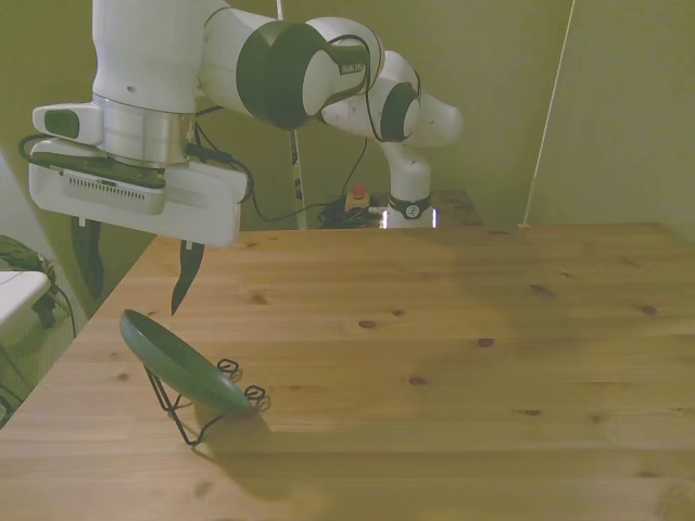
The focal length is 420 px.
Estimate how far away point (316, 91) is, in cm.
40.5
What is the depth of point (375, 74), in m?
0.68
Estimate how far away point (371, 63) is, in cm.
64.7
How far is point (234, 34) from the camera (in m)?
0.39
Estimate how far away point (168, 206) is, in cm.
41.8
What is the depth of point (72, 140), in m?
0.39
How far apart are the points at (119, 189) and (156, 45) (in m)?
0.14
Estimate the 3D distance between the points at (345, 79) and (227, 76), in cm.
15.1
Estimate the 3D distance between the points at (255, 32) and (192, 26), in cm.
5.4
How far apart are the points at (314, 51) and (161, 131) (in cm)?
15.6
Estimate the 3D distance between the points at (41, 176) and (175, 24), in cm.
20.0
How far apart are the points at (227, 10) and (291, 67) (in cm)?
10.0
